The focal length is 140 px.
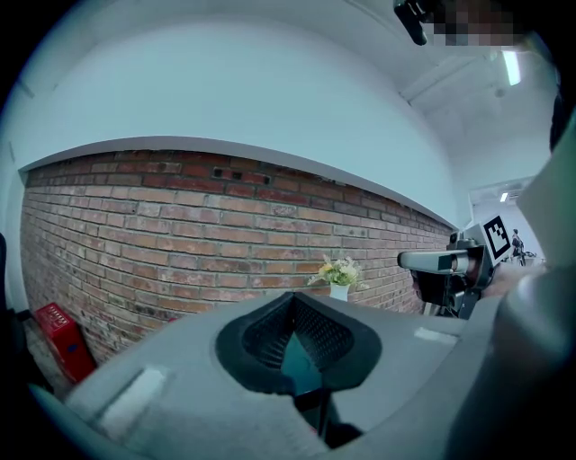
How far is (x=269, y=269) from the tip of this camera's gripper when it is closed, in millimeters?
438

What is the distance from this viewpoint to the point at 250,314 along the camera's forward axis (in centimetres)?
7.2

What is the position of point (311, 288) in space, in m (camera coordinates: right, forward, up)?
(0.100, 0.575, -0.275)

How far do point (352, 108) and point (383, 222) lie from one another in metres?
0.687

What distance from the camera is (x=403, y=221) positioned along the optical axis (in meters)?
0.842

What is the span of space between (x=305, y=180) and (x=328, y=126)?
9.95 inches

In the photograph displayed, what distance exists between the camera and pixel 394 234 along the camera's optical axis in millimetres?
794

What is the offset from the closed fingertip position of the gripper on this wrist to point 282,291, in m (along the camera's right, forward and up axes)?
(-0.039, 0.424, -0.213)

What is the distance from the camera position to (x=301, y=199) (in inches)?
22.92

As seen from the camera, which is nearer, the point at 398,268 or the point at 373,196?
the point at 373,196

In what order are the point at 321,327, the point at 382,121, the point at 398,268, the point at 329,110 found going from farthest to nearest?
the point at 398,268 → the point at 382,121 → the point at 329,110 → the point at 321,327

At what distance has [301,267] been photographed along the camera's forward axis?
22.27 inches

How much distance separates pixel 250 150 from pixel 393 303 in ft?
4.181

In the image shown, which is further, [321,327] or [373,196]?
[373,196]

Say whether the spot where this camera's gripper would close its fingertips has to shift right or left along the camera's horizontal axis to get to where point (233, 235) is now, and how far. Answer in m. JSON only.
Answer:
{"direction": "left", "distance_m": 0.218}

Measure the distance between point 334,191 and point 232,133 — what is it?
50.2 centimetres

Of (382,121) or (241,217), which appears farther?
(382,121)

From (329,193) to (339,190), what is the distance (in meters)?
0.068

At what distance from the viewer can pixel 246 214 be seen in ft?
1.660

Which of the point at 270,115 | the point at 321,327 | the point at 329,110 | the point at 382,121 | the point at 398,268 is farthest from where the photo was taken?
the point at 398,268

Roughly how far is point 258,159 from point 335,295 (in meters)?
0.596

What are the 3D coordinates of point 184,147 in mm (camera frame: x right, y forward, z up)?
(-380, 374, 289)

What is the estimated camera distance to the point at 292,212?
22.26 inches

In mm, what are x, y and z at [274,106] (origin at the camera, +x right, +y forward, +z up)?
(-58, 405, 455)

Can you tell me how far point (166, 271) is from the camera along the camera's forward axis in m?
0.394

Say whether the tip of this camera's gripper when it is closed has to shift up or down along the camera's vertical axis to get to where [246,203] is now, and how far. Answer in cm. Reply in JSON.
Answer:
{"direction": "up", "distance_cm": 14.8}

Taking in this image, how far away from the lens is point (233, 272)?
47.9 cm
